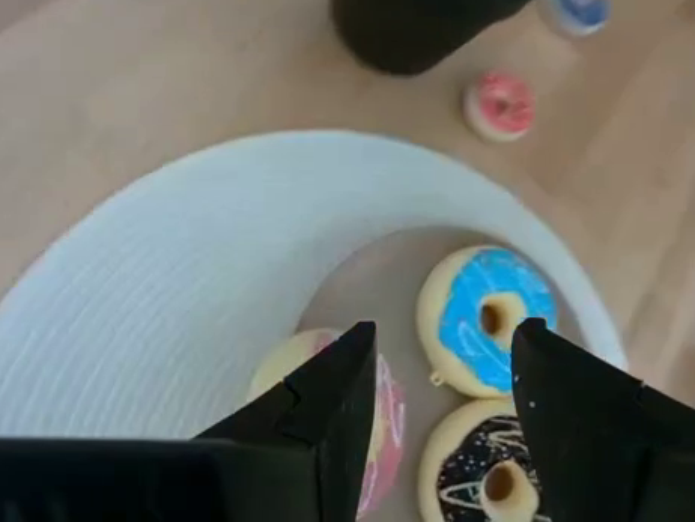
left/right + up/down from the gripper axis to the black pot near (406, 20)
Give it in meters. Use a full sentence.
The alignment correction needed for the black pot near (406, 20) in the end effector's frame is 0.002 meters right and 0.085 meters up.
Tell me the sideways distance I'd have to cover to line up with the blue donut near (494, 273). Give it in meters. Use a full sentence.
The lateral move that lines the hand up with the blue donut near (494, 273) is 0.049 meters right.
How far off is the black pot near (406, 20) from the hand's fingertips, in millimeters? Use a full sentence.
The distance from the fingertips to the black pot near (406, 20) is 205 millimeters.
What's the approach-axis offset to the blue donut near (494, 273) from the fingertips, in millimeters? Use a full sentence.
Measured along the approach axis, the fingertips are short of the blue donut near (494, 273) by 150 millimeters.
